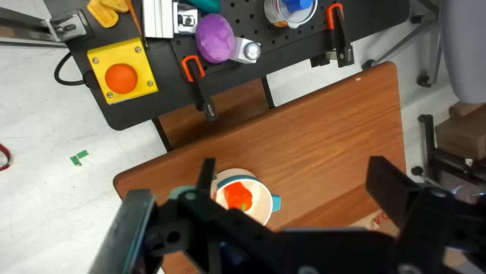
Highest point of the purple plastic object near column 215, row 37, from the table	4.9 cm.
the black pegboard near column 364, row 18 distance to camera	53.6 cm.
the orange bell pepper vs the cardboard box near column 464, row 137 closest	The orange bell pepper.
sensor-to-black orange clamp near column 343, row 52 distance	52.4 cm.
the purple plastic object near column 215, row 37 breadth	5.8 cm.
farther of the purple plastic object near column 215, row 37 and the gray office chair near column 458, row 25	The gray office chair.
